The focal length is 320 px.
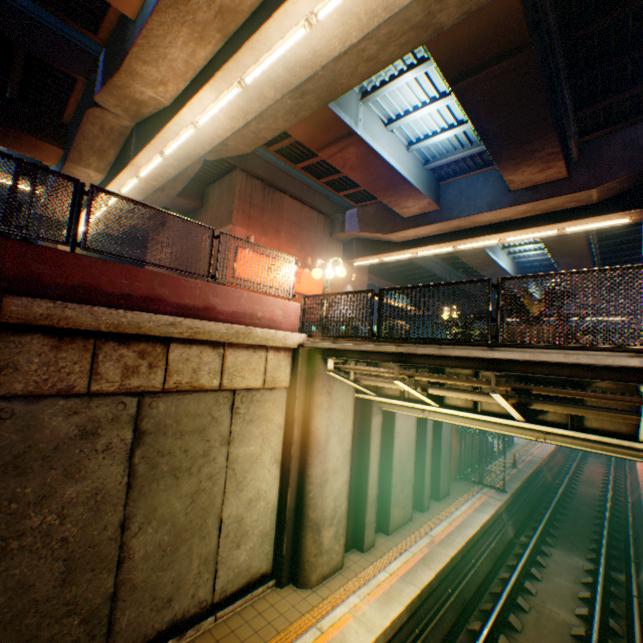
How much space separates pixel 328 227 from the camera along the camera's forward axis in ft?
72.5

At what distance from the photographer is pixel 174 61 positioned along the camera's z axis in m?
8.38

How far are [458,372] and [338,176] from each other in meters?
13.2

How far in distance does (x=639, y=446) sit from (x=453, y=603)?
23.4ft

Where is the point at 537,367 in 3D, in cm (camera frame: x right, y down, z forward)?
(356, 76, 532)

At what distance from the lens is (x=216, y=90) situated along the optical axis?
8.43 meters

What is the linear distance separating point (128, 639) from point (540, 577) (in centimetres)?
1249

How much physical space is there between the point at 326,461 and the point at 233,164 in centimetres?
1553

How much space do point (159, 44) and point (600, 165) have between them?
15.7m

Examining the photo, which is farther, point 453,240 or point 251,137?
point 453,240

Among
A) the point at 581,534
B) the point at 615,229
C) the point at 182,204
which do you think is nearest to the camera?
the point at 581,534

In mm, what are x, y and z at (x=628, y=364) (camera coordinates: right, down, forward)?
(4192, 583, 4391)

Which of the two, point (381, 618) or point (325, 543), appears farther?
point (325, 543)

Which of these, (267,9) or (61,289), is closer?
(61,289)

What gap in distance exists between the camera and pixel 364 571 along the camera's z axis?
8.76 metres

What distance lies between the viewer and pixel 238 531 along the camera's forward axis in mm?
7414

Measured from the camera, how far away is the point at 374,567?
29.4ft

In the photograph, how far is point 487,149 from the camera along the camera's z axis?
12.1 meters

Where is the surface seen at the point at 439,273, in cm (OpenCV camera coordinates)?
(1320, -533, 3594)

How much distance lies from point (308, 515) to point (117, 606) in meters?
4.11

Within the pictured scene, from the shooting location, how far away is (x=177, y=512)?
6.40 m

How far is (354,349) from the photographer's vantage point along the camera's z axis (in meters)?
7.56

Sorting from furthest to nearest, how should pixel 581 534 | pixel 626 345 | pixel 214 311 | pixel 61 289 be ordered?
pixel 581 534 > pixel 214 311 > pixel 61 289 > pixel 626 345
